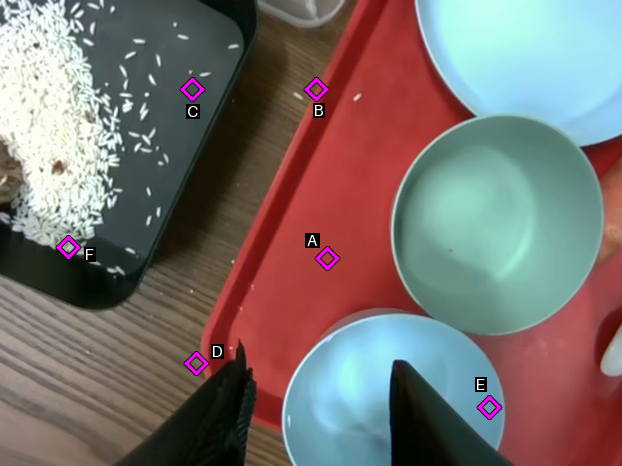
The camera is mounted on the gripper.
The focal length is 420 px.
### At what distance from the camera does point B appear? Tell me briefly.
Point B sits 0.238 m from the camera.

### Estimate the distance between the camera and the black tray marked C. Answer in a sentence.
From the look of it, the black tray marked C is 0.244 m from the camera.

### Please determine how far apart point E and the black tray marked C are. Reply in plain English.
Straight-line distance, point E to the black tray marked C: 0.254 m.

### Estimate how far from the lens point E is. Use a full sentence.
The distance from the camera to point E comes out to 0.243 m.

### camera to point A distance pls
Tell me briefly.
The depth of point A is 0.264 m.

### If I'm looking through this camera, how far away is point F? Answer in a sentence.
The photo places point F at a depth of 0.250 m.

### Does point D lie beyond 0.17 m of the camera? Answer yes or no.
Yes

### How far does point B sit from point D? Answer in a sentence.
Going straight from point D to point B covers 0.183 m.

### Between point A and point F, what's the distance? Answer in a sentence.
Between point A and point F, the distance is 0.155 m.

